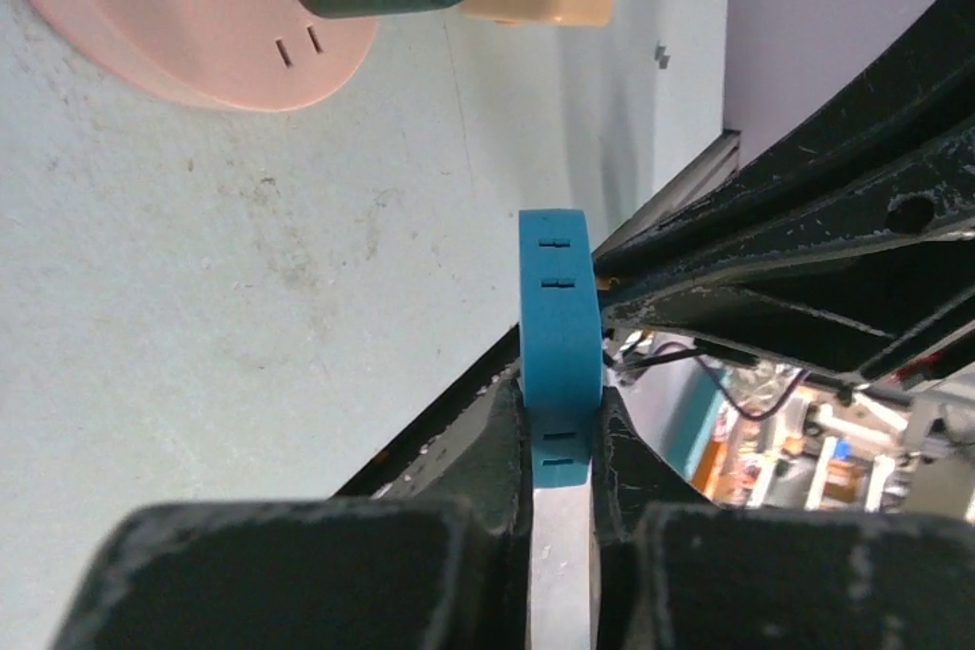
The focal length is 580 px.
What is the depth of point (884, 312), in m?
0.15
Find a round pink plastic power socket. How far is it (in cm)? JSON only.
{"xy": [247, 54], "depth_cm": 16.9}
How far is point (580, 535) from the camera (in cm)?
54.8
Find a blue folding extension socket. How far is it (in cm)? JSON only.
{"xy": [561, 331], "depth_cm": 11.8}
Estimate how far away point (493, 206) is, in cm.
33.5
